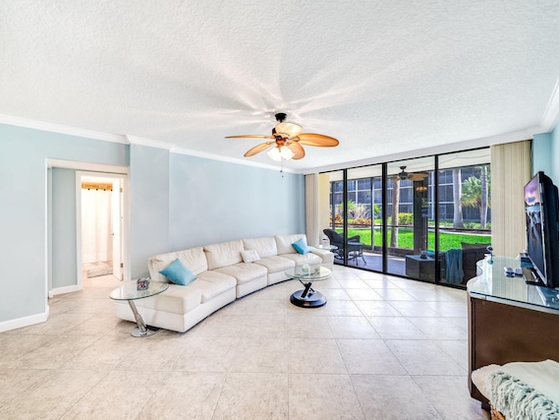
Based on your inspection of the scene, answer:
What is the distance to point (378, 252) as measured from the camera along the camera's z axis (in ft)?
17.4

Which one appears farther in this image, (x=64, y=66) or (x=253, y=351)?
(x=253, y=351)

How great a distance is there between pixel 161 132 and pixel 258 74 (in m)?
2.15

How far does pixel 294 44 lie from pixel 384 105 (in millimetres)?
1402

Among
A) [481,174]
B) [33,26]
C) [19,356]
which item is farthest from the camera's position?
[481,174]

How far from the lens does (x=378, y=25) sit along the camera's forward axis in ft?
4.50

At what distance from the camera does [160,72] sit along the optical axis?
6.12 feet

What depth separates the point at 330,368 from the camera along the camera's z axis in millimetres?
2071

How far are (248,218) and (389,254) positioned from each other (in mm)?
3396

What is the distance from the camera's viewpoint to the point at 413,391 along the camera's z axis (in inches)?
70.9

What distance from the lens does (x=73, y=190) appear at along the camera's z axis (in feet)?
13.6

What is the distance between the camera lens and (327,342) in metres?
2.48

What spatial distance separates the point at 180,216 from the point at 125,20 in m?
3.20

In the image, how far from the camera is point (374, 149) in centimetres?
424

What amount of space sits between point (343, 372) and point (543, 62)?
10.0 ft

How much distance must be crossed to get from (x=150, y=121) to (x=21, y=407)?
115 inches

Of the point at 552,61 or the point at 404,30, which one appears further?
the point at 552,61

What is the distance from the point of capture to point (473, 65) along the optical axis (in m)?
1.76

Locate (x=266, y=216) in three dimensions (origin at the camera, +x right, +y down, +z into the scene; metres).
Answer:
(-0.32, 0.18, 5.78)

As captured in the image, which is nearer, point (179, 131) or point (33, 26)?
point (33, 26)

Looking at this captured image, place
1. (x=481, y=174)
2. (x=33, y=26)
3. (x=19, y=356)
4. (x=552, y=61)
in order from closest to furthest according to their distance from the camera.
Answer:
(x=33, y=26) → (x=552, y=61) → (x=19, y=356) → (x=481, y=174)

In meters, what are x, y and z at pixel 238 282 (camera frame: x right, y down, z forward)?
(-0.67, 1.19, 3.63)

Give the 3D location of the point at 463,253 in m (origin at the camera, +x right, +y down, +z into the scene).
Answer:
(3.45, 0.81, 4.12)
